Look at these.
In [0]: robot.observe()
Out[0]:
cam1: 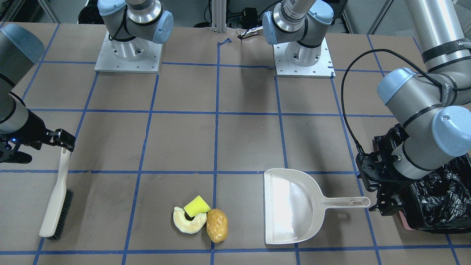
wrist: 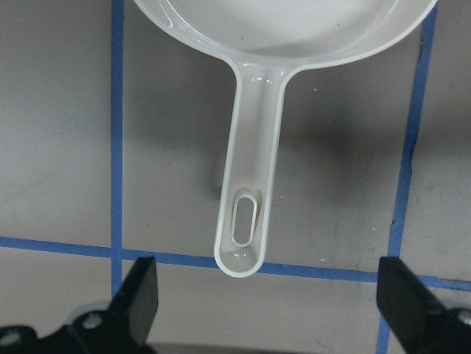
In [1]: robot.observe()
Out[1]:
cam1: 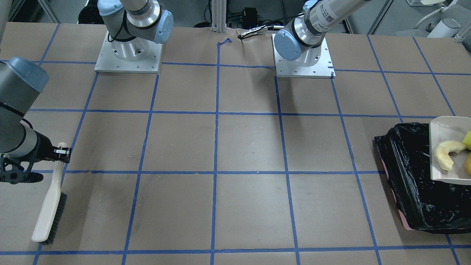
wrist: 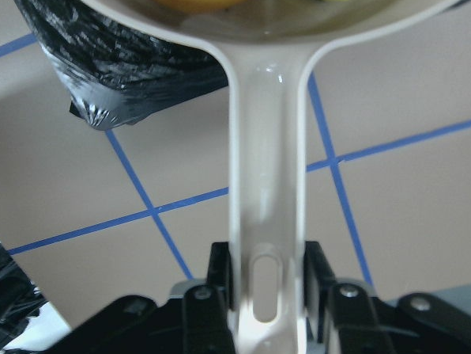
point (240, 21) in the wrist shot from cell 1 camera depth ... 18.6 centimeters
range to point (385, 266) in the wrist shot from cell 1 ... 49.5 centimeters
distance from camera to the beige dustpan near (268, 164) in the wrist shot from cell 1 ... 14.8 centimeters
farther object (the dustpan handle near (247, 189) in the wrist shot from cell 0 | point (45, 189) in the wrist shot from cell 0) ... point (45, 189) in the wrist shot from cell 0
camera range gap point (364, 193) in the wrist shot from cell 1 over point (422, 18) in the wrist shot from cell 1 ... 30.7 centimeters
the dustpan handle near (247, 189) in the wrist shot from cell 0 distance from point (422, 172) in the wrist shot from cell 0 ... 15.3 centimeters
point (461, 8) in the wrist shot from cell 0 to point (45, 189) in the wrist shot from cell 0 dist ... 36.3 centimeters
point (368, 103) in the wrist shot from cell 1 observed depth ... 39.9 centimeters
